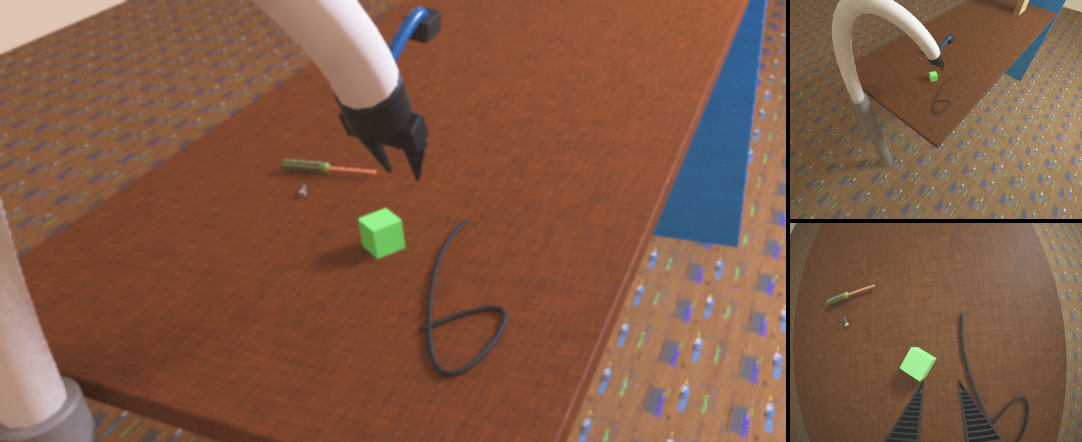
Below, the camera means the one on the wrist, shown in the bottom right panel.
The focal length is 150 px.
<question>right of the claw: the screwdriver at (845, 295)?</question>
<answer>No.</answer>
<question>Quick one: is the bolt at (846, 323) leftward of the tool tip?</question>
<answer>Yes.</answer>
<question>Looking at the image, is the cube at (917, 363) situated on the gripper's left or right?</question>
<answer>Left.</answer>
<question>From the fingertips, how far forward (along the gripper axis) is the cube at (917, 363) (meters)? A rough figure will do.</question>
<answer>Approx. 0.08 meters.</answer>
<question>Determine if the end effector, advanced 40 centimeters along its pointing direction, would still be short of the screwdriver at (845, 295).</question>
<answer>No.</answer>
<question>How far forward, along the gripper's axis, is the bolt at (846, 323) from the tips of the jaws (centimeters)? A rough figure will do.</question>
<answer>Approx. 17 centimeters.</answer>
